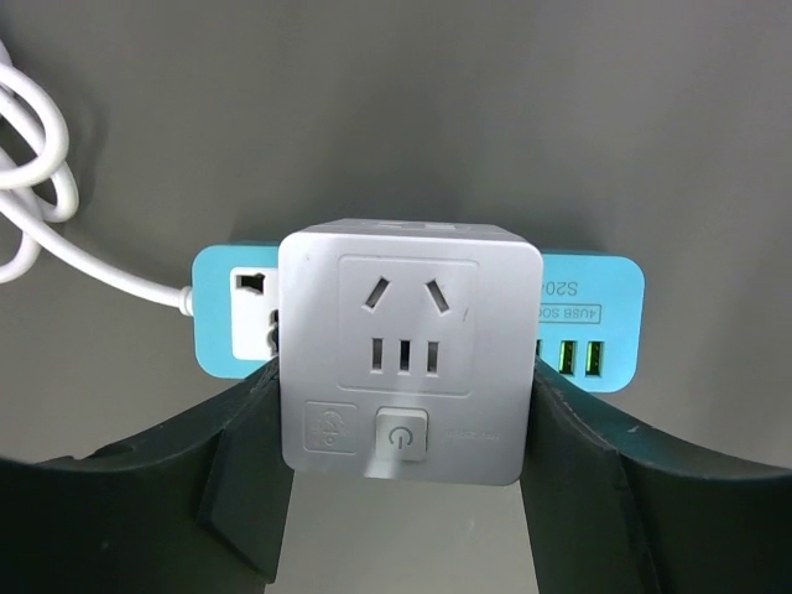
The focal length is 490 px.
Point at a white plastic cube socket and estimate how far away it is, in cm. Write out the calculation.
Pixel: (411, 318)
Edges: (280, 345), (534, 357)
Size in pixels = sqrt((534 - 280)^2 + (357 - 345)^2) = 254 px
Physical size ≈ 5.9 cm
Depth = focal length * physical size / size in pixels = 490 * 5.9 / 254 = 11.4 cm
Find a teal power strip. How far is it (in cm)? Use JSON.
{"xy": [592, 297], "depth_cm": 16.6}
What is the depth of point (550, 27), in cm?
18.5
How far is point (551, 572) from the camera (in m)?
0.107
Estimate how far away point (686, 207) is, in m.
0.191
